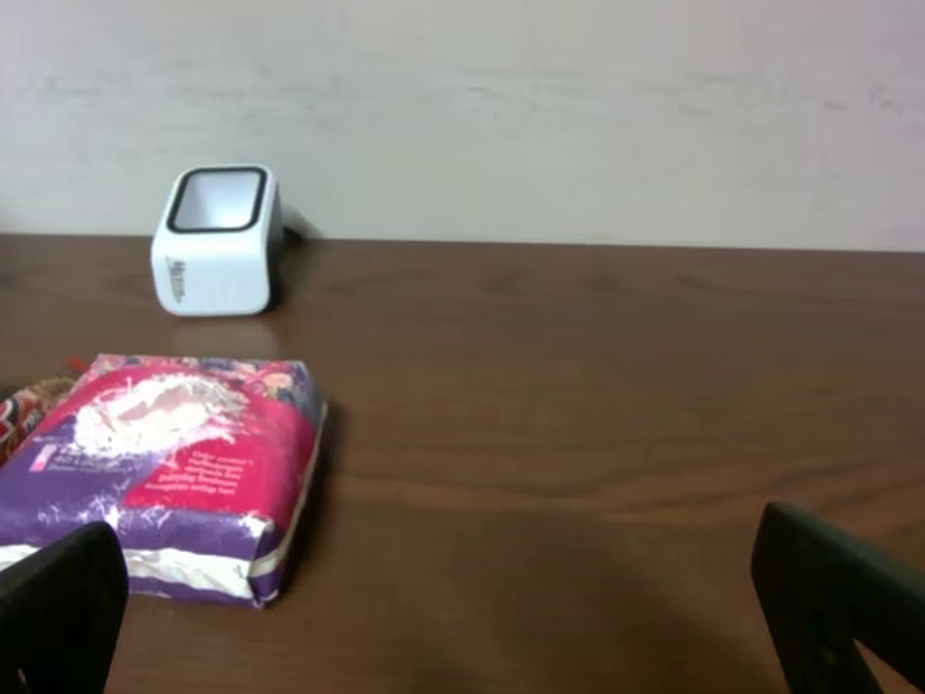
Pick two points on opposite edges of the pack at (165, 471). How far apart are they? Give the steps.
Physical size ≈ 12.9 cm
Endpoints: (15, 455), (308, 488)
Apparent size = √((308 − 15)² + (488 − 455)²) = 295 px
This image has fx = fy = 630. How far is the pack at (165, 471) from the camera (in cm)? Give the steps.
Depth = focal length × physical size / apparent size = 630 × 12.9 / 295 = 27.5 cm
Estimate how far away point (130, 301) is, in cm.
52.1
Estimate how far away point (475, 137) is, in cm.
56.2
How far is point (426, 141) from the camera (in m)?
0.568
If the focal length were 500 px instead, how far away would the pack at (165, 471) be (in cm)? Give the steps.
Depth = focal length × physical size / apparent size = 500 × 12.9 / 295 = 21.9 cm
